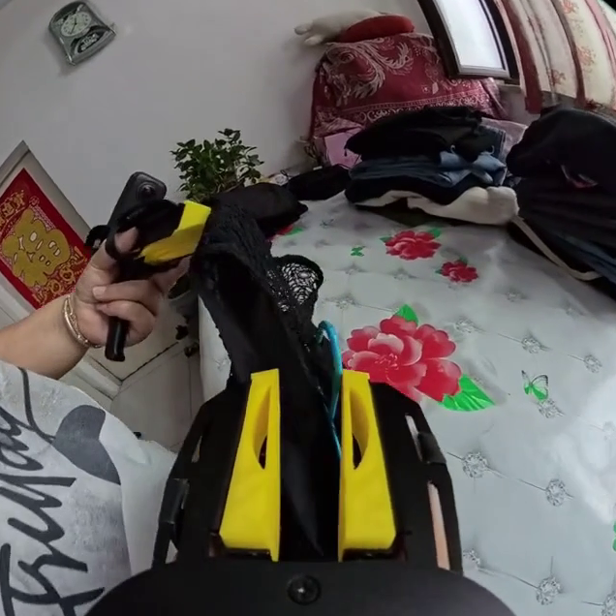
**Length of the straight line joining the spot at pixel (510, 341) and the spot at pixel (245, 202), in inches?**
37.0 inches or so.

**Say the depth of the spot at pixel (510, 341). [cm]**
It's 40.6 centimeters away.

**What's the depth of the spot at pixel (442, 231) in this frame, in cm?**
Approximately 72.8 centimeters.

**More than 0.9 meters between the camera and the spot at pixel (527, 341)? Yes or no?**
No.

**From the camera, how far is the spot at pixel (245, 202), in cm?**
It's roughly 99.1 centimeters from the lens.

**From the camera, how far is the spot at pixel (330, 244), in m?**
Depth: 0.854 meters.

